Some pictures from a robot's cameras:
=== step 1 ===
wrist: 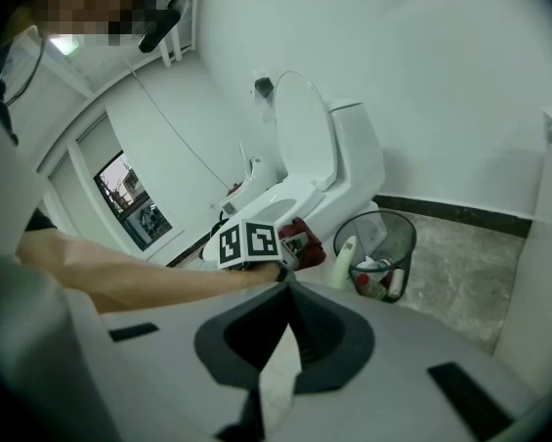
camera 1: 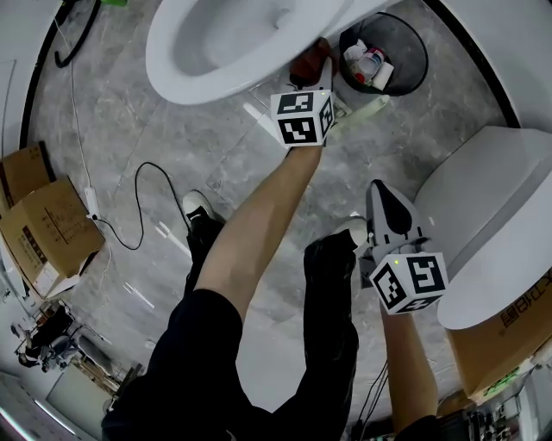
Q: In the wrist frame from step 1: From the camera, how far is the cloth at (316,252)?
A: Its depth is about 35.5 cm.
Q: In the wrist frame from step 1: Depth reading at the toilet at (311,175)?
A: About 51.1 cm.
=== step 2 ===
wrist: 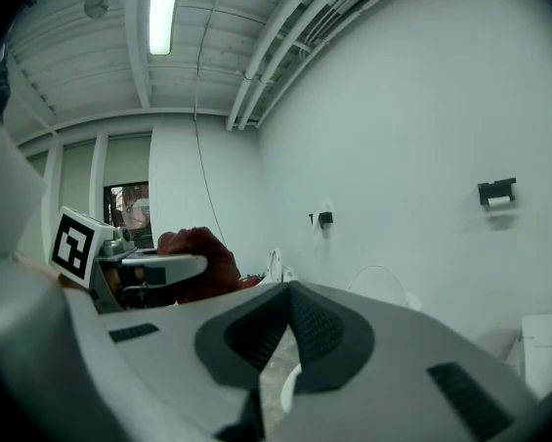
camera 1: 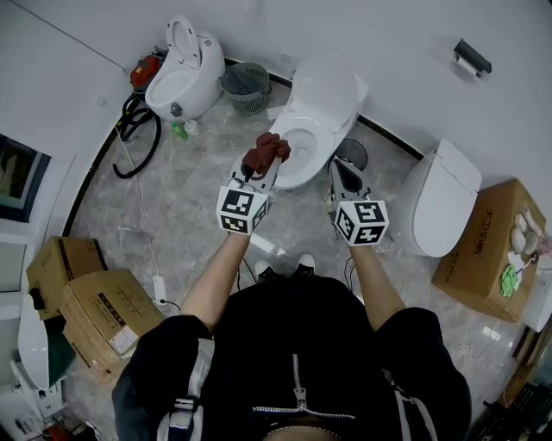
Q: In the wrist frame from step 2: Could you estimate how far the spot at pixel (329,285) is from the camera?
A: Maybe 128.0 cm.
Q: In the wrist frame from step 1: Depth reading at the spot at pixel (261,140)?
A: Depth: 156.2 cm.
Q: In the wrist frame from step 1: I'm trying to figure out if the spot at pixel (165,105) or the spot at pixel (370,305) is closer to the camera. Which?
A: It's the spot at pixel (370,305).
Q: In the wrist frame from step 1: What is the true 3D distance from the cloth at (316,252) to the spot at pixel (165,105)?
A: It comes to 256.5 cm.
